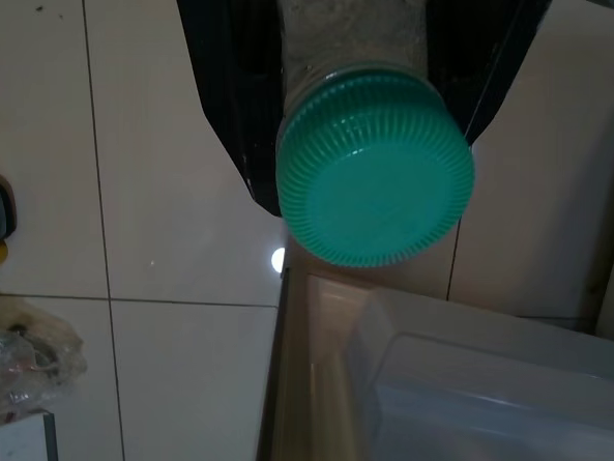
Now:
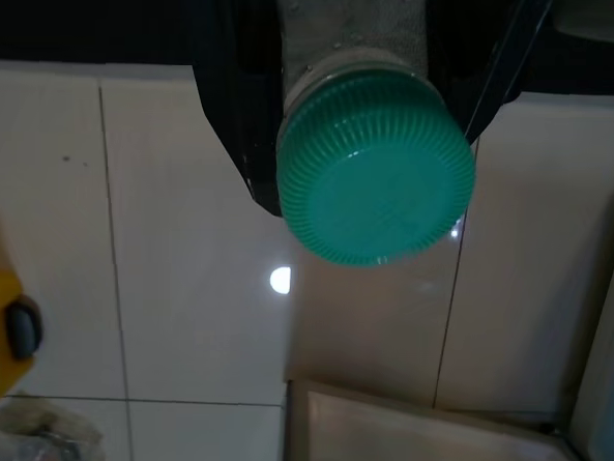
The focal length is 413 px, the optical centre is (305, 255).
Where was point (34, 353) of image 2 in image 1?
[7, 241]
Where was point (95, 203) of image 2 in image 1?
[73, 65]
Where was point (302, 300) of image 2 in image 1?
hidden
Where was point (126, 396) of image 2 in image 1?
[109, 296]
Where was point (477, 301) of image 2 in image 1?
[492, 185]
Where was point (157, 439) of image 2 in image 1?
[143, 346]
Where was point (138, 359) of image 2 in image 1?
[121, 251]
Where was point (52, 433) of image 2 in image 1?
[27, 335]
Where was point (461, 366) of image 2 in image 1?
[475, 261]
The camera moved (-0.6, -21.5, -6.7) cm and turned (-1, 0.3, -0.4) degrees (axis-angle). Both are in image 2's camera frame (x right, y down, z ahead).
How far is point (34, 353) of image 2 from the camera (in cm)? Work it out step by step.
In image 1: (7, 241)
Lens distortion: small
With the camera's turn undone = (7, 241) rotated by (1, -0.3, 0.4) degrees = (4, 232)
Parallax in y = 232 - 353 = -121 px
Pixels from centre = 232 - 255 = -23 px
Depth = (focal length · move down - pixels from centre · move ahead) / parallax = (413 · (-21.5) - (-23) · (-6.7)) / (-121) = (-8879.5 - 154.1) / (-121) = -9033.6 / (-121) = 74.7 cm
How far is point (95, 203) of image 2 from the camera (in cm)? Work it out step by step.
In image 1: (73, 65)
Lens distortion: small
With the camera's turn undone = (73, 65) rotated by (1, -0.3, 0.4) degrees = (70, 54)
Parallax in y = 54 - 203 = -149 px
Pixels from centre = 54 - 255 = -201 px
Depth = (focal length · move down - pixels from centre · move ahead) / parallax = (413 · (-21.5) - (-201) · (-6.7)) / (-149) = (-8879.5 - 1346.7) / (-149) = -10226.2 / (-149) = 68.6 cm
